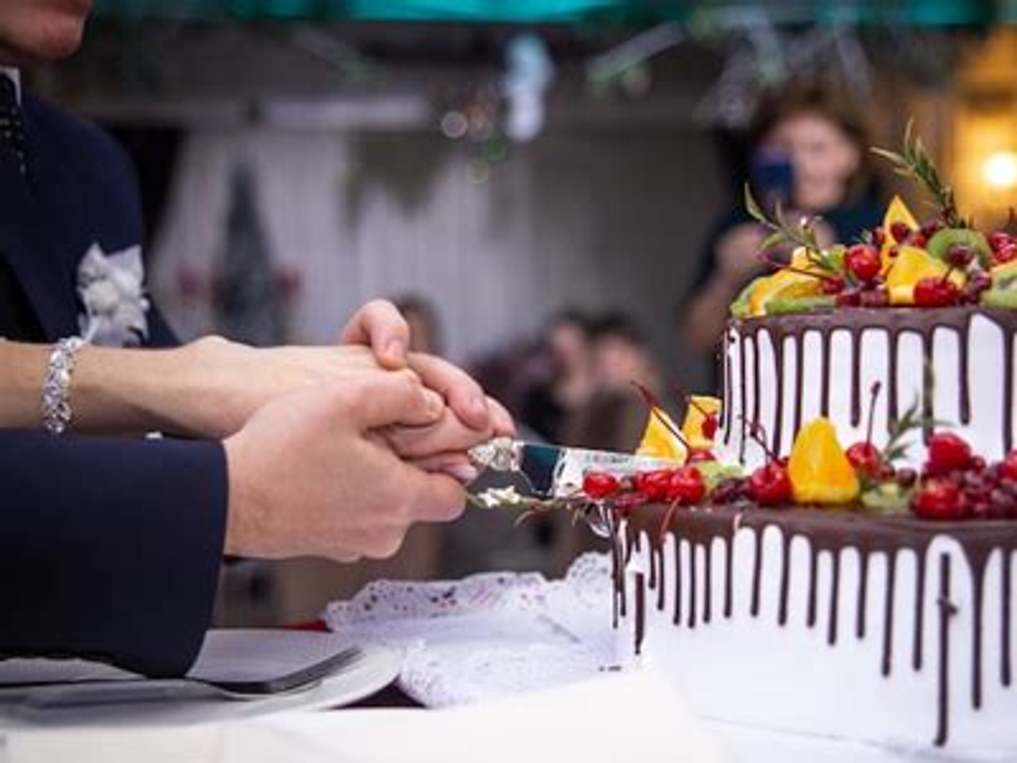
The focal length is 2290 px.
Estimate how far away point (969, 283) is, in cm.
100.1
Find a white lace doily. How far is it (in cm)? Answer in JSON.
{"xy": [489, 632], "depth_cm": 116.4}
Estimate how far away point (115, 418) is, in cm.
106.9
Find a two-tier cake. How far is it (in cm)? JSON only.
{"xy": [936, 494], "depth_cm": 93.3}
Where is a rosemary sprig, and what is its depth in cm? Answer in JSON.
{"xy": [924, 176], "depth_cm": 104.7}
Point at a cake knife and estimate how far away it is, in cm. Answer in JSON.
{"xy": [558, 464], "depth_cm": 110.8}
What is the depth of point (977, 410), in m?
0.99
